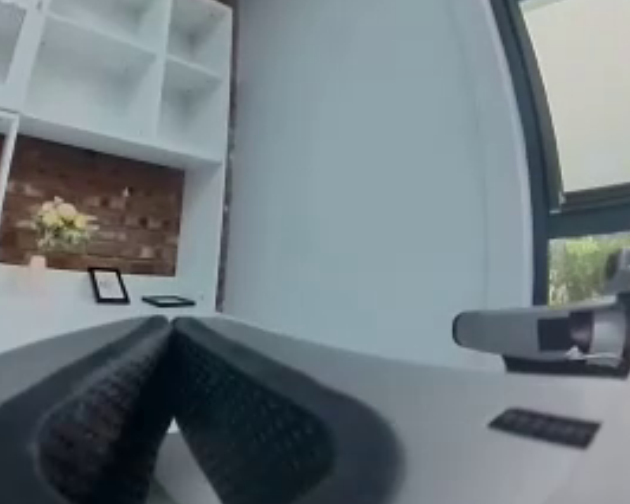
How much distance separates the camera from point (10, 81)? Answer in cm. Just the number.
57.3
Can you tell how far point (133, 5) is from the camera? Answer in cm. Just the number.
98.3
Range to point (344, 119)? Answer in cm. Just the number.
128.0
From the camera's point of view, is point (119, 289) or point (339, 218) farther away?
point (339, 218)
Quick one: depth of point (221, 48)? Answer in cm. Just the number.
116.5
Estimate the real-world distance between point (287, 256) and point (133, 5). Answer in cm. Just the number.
114.6
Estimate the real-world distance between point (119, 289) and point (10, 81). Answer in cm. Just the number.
72.3
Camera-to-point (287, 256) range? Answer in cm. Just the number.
143.1
